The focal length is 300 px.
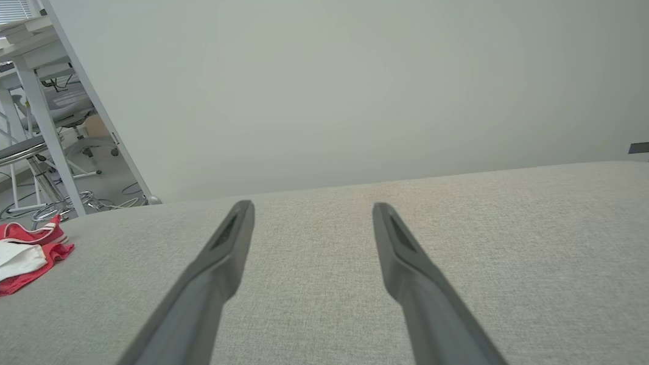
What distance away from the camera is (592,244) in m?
0.277

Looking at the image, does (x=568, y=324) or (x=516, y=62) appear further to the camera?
(x=516, y=62)

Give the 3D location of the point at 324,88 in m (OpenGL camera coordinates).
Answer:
(-0.001, 0.192, -0.611)

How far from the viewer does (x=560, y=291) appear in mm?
240

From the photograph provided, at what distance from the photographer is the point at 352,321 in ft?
0.807

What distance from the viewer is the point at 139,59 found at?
0.662m

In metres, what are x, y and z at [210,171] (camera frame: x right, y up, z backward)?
(-0.306, 0.030, -0.784)

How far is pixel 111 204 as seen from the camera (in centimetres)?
156.5

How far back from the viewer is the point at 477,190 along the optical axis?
1.292 feet

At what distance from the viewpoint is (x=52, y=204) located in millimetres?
1411

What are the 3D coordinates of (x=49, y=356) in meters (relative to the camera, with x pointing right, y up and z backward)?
(-0.273, -0.174, -0.265)

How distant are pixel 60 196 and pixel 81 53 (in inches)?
41.90

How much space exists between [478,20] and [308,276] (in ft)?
1.626

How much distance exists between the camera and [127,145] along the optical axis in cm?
80.7

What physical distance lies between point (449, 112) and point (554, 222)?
12.78 inches

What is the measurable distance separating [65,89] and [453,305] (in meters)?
2.706

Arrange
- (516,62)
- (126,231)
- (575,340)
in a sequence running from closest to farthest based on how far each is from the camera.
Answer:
1. (575,340)
2. (126,231)
3. (516,62)

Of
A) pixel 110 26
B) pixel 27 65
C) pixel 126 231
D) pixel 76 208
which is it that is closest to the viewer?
pixel 126 231

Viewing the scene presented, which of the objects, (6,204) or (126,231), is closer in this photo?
(126,231)

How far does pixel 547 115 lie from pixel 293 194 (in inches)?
18.70

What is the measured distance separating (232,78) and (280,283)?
504mm

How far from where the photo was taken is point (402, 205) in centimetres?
38.5

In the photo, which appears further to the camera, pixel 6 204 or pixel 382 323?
pixel 6 204
